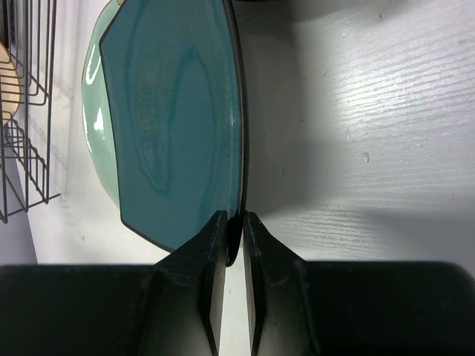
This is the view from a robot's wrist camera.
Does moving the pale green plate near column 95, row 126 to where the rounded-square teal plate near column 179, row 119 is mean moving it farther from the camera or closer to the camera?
closer

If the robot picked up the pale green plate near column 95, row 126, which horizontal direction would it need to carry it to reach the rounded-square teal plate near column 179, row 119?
right

